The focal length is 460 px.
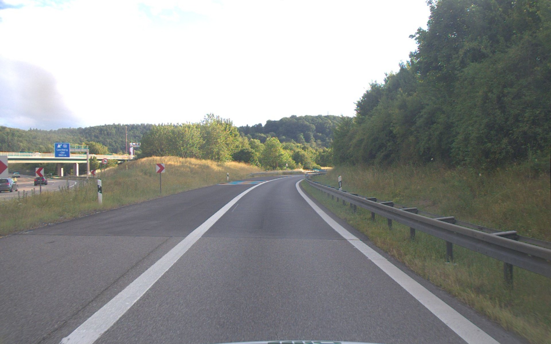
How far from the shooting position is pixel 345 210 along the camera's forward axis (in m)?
17.4

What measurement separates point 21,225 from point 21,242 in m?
1.77

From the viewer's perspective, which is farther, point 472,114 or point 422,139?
point 422,139

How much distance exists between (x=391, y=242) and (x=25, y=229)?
860cm

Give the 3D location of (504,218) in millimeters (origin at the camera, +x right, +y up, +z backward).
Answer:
(5924, -1252, -12221)

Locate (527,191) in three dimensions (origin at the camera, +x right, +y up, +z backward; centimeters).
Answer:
(697, -61, -1305)

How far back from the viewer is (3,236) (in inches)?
408

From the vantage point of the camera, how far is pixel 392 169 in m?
30.4

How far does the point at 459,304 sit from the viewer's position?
5.44 metres

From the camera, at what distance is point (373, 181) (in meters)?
27.9

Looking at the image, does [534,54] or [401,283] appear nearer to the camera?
[401,283]

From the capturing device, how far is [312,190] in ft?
102

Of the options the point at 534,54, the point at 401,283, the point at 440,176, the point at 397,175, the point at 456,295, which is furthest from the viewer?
the point at 397,175

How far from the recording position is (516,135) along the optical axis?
632 inches

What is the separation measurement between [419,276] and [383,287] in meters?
0.93

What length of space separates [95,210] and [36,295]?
35.8ft

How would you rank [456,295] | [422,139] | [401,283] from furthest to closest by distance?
[422,139] → [401,283] → [456,295]

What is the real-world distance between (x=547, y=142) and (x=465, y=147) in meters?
3.05

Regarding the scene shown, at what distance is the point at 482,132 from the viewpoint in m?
16.5

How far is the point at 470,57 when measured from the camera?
1976cm

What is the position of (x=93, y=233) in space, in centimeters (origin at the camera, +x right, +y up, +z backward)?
(-436, -143, -1080)

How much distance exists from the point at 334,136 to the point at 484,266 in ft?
176

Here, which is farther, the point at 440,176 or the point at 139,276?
the point at 440,176
